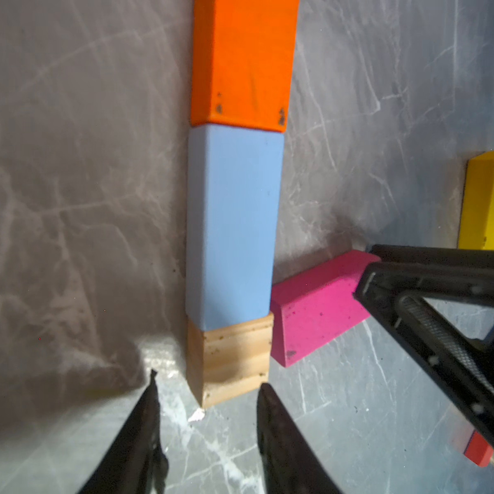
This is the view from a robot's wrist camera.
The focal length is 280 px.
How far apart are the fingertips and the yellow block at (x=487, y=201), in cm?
about 20.6 cm

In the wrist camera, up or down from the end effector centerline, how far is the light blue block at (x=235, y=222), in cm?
up: 5.4 cm

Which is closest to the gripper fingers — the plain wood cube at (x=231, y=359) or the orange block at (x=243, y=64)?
the plain wood cube

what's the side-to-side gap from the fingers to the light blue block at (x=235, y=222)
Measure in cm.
right: 0.8 cm

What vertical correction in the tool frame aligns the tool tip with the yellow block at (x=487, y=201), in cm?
up: 3.1 cm

